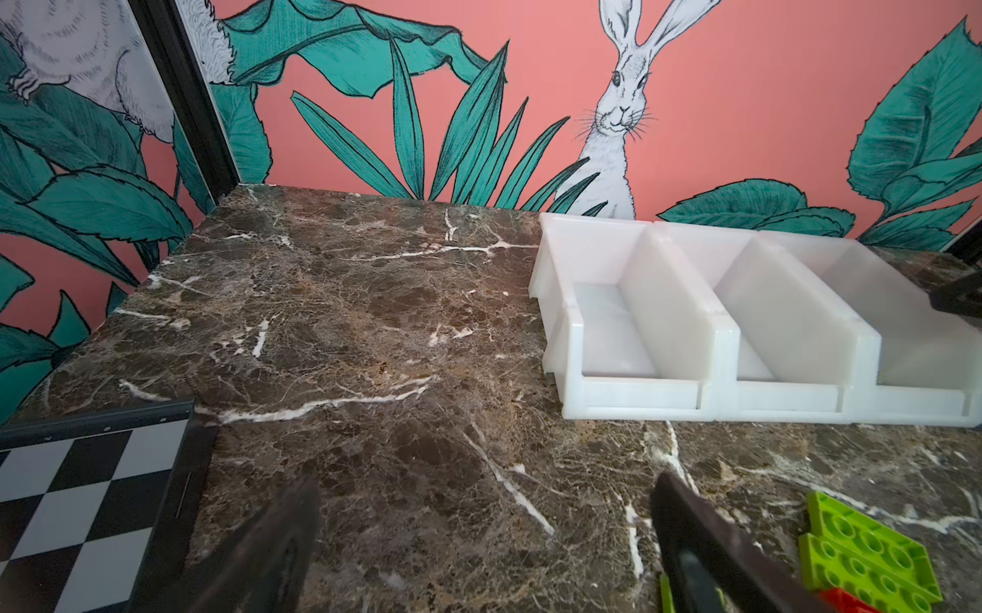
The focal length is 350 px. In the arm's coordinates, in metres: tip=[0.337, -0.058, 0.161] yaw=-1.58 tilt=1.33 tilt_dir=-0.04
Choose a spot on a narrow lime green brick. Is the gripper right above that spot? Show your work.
Narrow lime green brick: pixel (871, 539)
Where the gripper would land: (445, 611)
Error right in the image ≈ 0.282 m
Error up in the image ≈ 0.034 m
Image right, in the arm's axes = (cos(yaw), sin(yaw)) = (cos(-1.58), sin(-1.58)) = (-0.009, -1.000)
Image up, in the arm's axes = (-sin(yaw), cos(yaw)) = (1.000, -0.009)
Move = error right × image right + error up × image up = 0.282 × (-0.009, -1.000) + 0.034 × (1.000, -0.009) = (0.031, -0.282) m
New position = tip + move = (0.337, -0.058) + (0.031, -0.282) = (0.368, -0.340) m
Distance to move = √(0.031² + (-0.282)²) = 0.284 m
Lined up (within 0.02 m)? 0.284 ≥ 0.02, so no
